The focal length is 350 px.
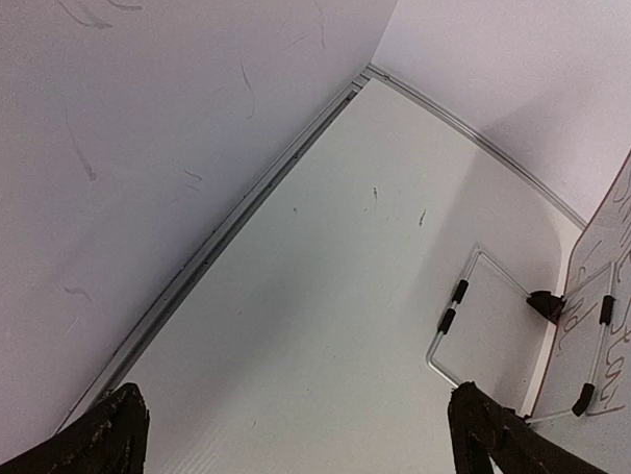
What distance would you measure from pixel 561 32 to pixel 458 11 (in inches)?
6.08

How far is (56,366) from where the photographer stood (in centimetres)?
19.9

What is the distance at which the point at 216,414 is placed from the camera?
0.874 ft

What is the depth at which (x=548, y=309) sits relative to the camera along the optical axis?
37.6 centimetres

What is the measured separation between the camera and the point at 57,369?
201 millimetres

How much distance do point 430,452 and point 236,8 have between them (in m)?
0.391

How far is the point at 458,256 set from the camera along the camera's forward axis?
1.289 feet

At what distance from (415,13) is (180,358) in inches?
21.52

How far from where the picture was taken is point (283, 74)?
0.949ft

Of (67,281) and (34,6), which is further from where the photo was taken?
(67,281)

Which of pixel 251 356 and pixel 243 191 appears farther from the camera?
pixel 243 191

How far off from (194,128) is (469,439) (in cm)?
22.1

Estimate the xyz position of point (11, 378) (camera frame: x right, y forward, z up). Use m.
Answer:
(-0.189, 0.153, -0.092)

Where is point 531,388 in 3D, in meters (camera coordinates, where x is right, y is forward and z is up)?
(0.255, 0.340, -0.178)

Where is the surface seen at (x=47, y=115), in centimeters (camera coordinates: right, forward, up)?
(-10.3, 10.4, 4.6)

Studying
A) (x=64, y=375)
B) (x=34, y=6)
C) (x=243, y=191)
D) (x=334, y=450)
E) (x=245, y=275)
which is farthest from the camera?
(x=243, y=191)

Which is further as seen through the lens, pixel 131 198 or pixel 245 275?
pixel 245 275

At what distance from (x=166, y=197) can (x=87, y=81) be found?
124mm

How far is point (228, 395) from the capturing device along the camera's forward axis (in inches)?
10.87

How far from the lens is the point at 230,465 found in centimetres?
24.9

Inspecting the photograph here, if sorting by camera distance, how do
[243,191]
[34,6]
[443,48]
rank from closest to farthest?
[34,6]
[243,191]
[443,48]

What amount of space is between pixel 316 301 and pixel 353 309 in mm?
38

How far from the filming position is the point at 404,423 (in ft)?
0.974
